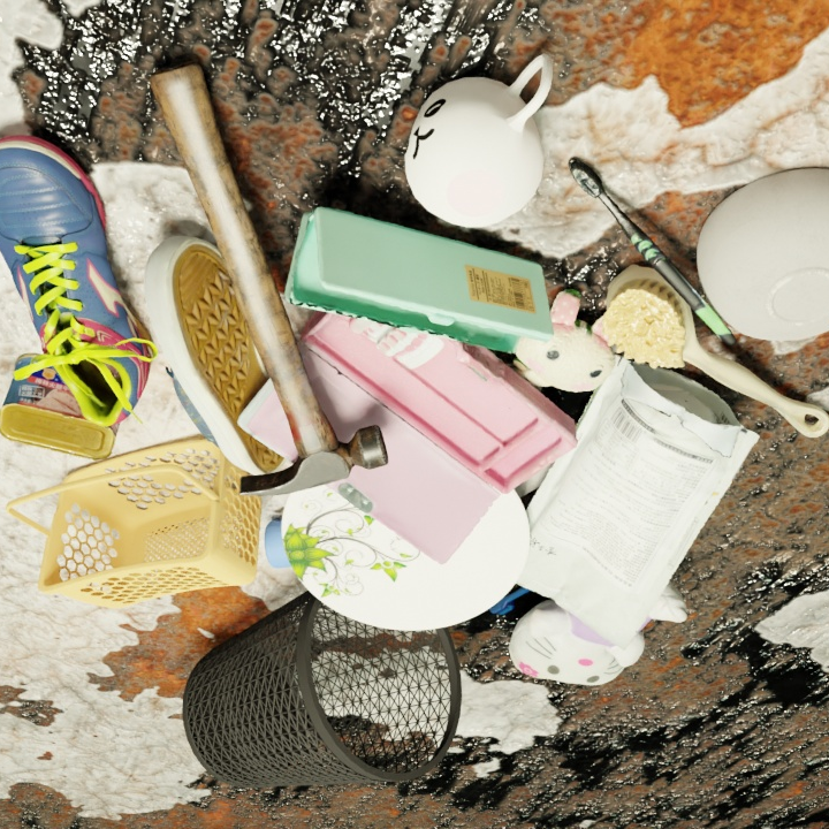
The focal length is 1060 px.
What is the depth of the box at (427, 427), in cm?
86.7
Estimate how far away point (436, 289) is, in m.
0.700
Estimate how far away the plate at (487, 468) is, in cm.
94.6
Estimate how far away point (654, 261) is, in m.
0.748
